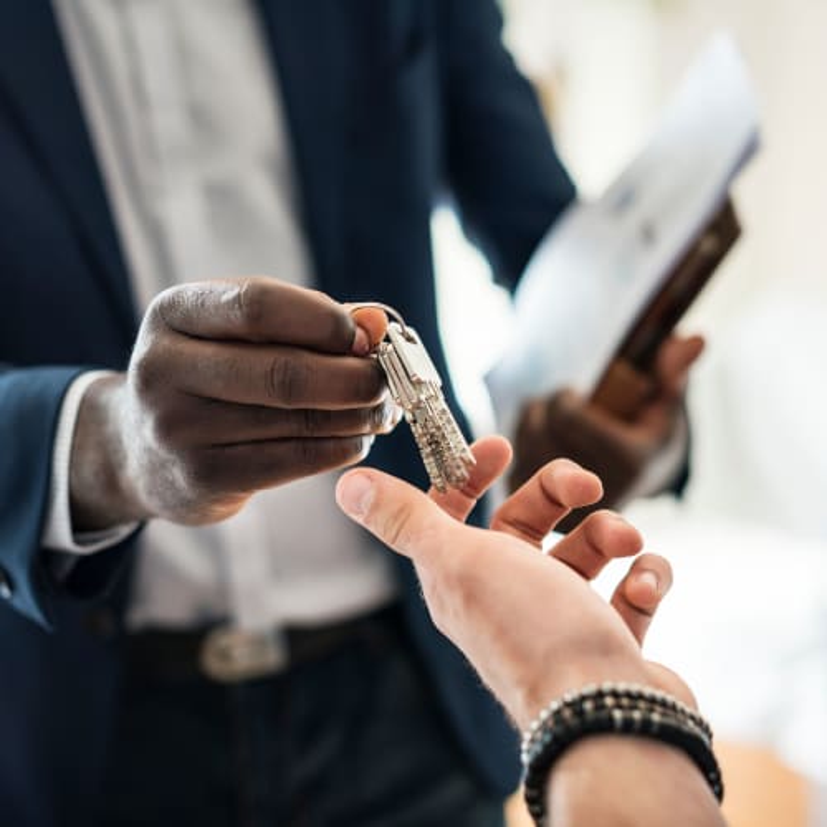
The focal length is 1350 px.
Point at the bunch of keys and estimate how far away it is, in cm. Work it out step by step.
Location: (424, 404)
Opposite edges: (377, 303), (458, 487)
Apparent span = √((458 - 377)² + (487 - 303)²) = 201 px
Real span ≈ 8.0 cm
Depth = focal length × real span / apparent span = 1350 × 8.0 / 201 = 53.7 cm
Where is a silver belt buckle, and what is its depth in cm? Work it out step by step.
Location: (243, 654)
Opposite edges: (200, 657), (288, 652)
Apparent span = √((288 - 200)² + (657 - 652)²) = 88 px
Real span ≈ 5.7 cm
Depth = focal length × real span / apparent span = 1350 × 5.7 / 88 = 87.4 cm
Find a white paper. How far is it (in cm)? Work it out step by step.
Location: (629, 237)
Opposite edges: (500, 422), (745, 68)
Apparent span = √((745 - 500)² + (422 - 68)²) = 431 px
Real span ≈ 25.2 cm
Depth = focal length × real span / apparent span = 1350 × 25.2 / 431 = 78.9 cm
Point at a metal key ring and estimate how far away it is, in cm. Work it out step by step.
Location: (386, 310)
Opposite edges: (358, 301), (412, 336)
Apparent span = √((412 - 358)² + (336 - 301)²) = 64 px
Real span ≈ 2.7 cm
Depth = focal length × real span / apparent span = 1350 × 2.7 / 64 = 57.0 cm
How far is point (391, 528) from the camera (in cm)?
56.6
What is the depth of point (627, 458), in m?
0.735
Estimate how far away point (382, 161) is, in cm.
87.0
